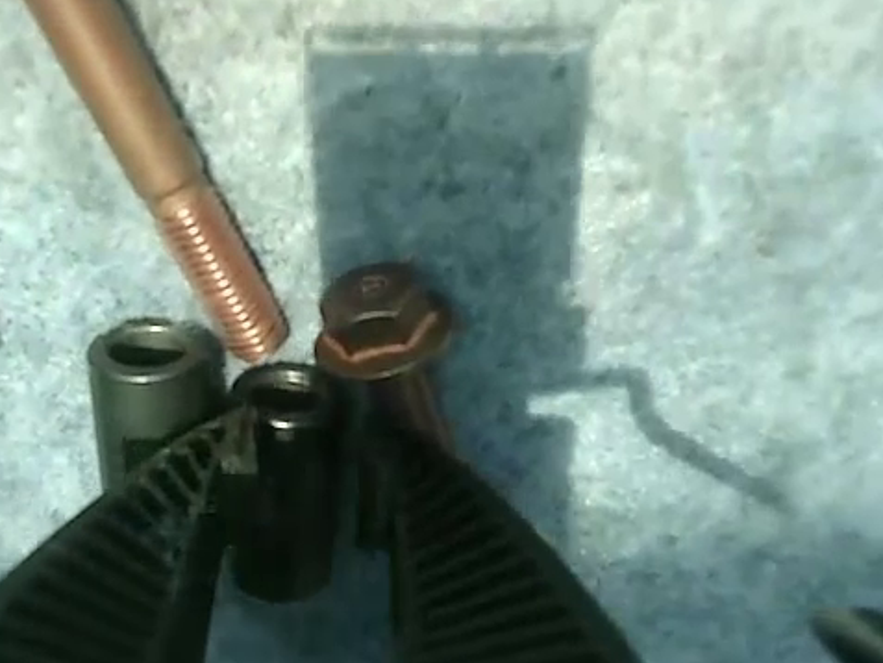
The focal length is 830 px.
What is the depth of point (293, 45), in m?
0.110
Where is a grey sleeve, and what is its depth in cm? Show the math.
Position in the image: (152, 382)
Opposite edges: (94, 407), (226, 392)
Size in pixels = √((226 - 94)² + (407 - 392)²) = 133 px
Real size ≈ 1.9 cm
Distance from the camera = focal length × real size / size in pixels = 830 × 1.9 / 133 = 11.9 cm
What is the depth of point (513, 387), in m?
0.133
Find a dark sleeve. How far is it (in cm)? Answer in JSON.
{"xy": [282, 476], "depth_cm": 11.4}
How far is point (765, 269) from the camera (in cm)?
12.4
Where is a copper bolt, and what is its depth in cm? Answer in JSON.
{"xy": [102, 80], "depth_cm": 10.3}
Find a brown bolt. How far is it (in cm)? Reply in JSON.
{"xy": [382, 326], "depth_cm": 10.8}
